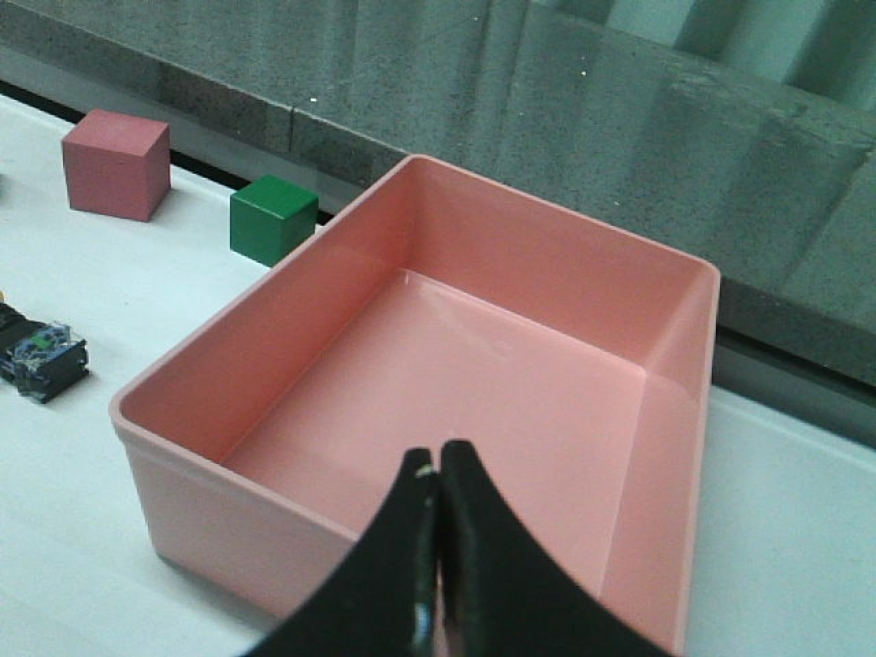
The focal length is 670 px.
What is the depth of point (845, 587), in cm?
39.8
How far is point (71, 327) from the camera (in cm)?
43.6
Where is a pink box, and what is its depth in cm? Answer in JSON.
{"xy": [247, 541], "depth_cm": 27.2}
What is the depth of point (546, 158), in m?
0.58
